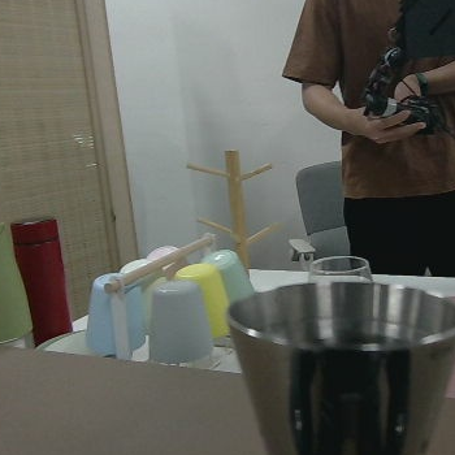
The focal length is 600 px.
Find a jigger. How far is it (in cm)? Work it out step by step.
Pixel: (349, 360)
Opposite edges: (251, 397), (443, 397)
Size in pixels = 443 - 251 = 192 px
Physical size: about 6.4 cm
Depth = focal length * physical size / size in pixels = 600 * 6.4 / 192 = 20.0 cm
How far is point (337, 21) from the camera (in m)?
1.319
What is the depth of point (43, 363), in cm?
65.7
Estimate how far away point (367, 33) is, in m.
1.296
